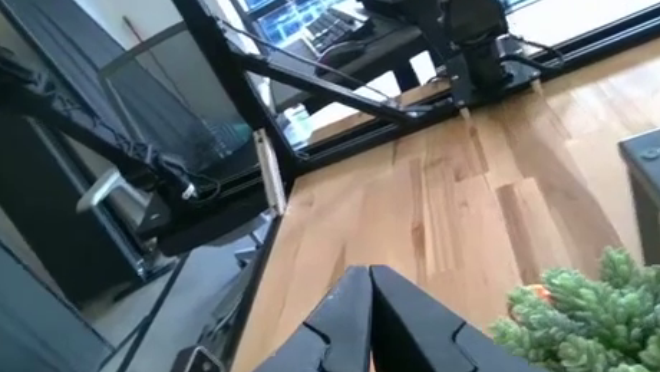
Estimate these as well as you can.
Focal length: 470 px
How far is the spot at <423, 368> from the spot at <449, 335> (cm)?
Approximately 0.8 cm

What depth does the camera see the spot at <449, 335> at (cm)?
Approximately 6.9 cm

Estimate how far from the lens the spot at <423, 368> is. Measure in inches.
Approximately 2.5 in

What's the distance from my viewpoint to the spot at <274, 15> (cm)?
Approximately 370.1 cm

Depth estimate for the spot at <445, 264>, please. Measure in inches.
Approximately 18.7 in

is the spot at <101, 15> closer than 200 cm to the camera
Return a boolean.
False

